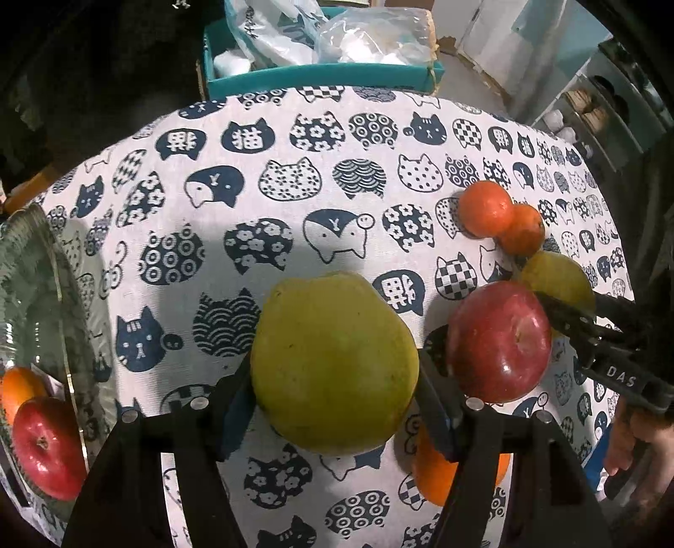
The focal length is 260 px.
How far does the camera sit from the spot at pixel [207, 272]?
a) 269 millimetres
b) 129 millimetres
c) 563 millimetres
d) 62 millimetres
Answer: b
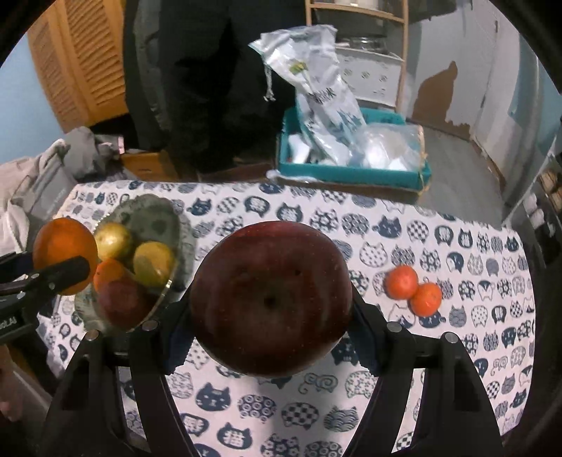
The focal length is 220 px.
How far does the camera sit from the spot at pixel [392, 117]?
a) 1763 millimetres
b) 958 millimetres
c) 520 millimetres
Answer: c
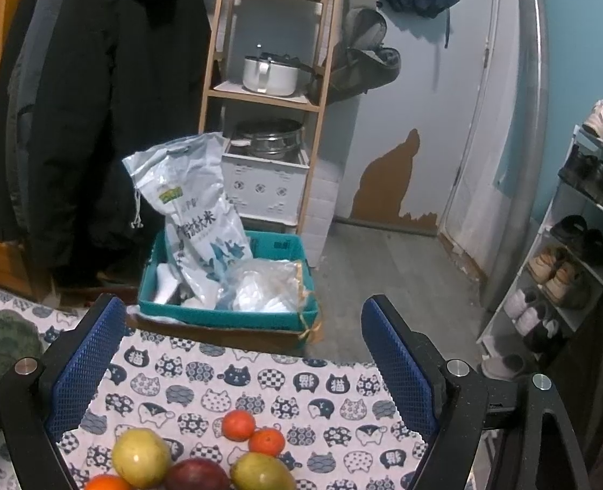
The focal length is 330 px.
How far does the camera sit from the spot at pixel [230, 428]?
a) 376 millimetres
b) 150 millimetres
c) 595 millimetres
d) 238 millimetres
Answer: a
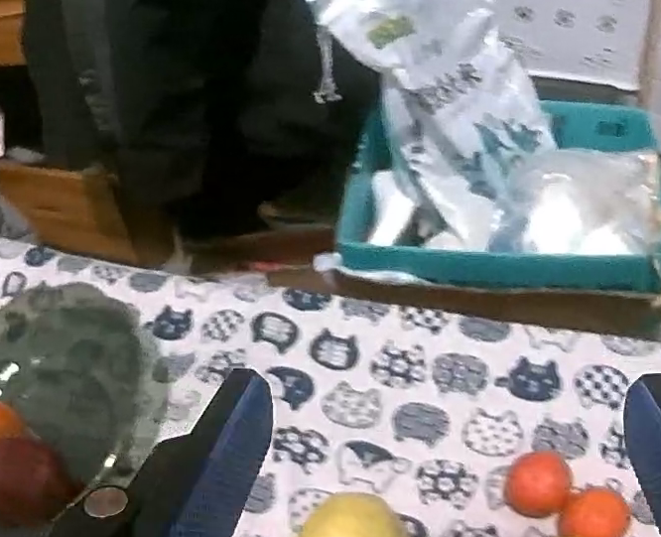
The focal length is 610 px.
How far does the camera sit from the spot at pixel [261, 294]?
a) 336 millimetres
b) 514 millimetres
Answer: b
